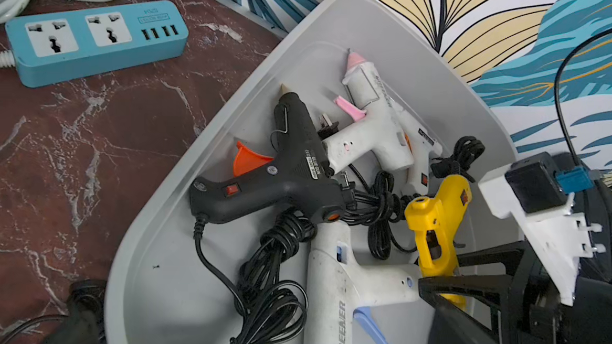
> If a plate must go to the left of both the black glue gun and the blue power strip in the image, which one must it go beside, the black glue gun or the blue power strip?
the blue power strip
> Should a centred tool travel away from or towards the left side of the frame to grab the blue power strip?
towards
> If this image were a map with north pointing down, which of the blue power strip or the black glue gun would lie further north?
the black glue gun
